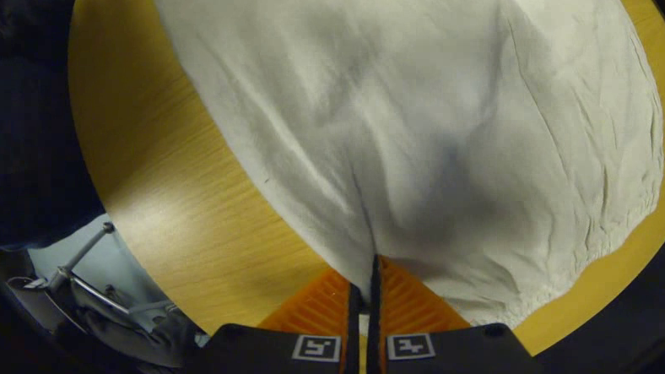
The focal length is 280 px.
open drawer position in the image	no open drawer visible
